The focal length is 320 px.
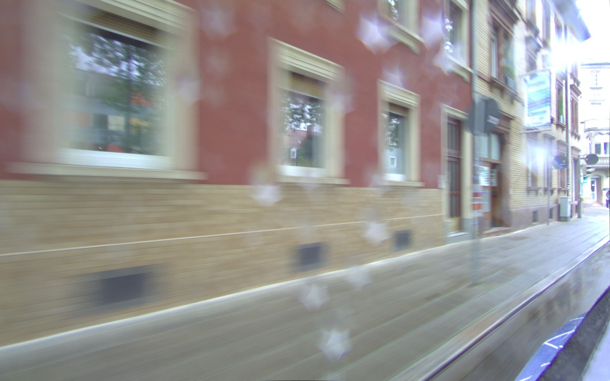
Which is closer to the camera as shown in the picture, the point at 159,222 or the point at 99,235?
the point at 99,235

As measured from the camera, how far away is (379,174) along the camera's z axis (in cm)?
630

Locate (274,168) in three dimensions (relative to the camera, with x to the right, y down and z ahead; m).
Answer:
(-0.38, -0.26, 4.66)

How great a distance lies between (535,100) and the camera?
11852 mm

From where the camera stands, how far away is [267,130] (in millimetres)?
4575

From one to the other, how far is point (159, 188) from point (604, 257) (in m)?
9.74

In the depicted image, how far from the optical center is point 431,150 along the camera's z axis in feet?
25.0

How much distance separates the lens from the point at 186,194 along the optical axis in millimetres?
3830

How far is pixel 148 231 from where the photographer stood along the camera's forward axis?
3.53 meters

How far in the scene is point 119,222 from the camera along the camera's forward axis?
3.36 m

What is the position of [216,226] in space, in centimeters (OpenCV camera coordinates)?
(-108, 50, 405)

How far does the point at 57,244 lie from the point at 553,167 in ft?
63.0

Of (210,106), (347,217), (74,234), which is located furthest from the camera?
(347,217)

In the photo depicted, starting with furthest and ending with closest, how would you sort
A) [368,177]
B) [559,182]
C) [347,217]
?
[559,182], [368,177], [347,217]

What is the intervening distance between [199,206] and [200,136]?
0.84m

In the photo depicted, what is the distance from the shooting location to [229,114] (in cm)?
419

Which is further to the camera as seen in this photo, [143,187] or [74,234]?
[143,187]

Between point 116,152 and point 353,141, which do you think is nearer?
point 116,152

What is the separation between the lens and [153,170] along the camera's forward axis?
3717 mm

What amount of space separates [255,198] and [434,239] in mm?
5070

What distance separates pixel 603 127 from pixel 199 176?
3955 centimetres

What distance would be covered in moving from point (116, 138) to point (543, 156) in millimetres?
16755

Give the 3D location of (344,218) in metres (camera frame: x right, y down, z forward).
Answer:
(0.77, 0.55, 5.64)
